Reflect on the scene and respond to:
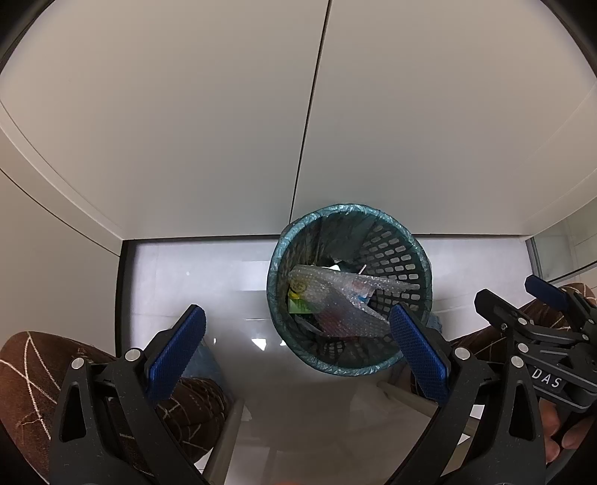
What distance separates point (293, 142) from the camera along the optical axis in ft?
0.803

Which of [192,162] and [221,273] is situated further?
[221,273]

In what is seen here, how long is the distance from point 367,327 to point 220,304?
1.179 feet

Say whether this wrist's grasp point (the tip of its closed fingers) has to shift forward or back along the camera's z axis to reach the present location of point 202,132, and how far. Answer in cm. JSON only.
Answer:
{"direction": "forward", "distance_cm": 8.3}

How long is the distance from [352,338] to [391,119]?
1.391 ft

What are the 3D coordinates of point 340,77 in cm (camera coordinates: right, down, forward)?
(3.9, -14.8, 16.1)

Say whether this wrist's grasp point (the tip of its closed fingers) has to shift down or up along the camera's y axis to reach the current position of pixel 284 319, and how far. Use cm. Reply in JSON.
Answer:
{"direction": "down", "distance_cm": 7.7}

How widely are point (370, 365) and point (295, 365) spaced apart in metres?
0.273

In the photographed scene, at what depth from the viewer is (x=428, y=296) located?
341mm

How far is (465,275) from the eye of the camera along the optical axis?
0.638 metres

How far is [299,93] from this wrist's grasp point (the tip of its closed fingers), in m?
0.181

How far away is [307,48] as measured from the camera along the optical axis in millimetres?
132

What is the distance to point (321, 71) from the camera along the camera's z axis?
15.5 cm

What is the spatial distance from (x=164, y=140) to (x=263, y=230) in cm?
30.1

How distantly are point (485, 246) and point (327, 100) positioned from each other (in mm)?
891

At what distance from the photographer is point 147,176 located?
0.266 meters

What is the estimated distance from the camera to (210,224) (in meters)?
0.437

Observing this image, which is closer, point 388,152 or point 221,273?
point 388,152

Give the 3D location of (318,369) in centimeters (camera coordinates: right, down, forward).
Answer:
(3.2, 17.7, 29.1)

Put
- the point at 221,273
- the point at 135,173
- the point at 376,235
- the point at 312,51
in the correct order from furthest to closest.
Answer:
the point at 221,273 > the point at 376,235 > the point at 135,173 > the point at 312,51

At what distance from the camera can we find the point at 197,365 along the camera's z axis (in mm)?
461

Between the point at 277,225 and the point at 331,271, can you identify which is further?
the point at 331,271

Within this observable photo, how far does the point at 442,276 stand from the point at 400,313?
68.1 cm

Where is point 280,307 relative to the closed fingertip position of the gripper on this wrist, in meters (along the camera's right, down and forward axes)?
(-0.023, 0.060, 0.207)

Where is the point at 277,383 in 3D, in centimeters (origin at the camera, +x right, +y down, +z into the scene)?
(-4.8, 34.8, 50.0)

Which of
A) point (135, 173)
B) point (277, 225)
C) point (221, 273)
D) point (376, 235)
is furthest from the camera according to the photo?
point (221, 273)

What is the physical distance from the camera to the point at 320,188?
341 millimetres
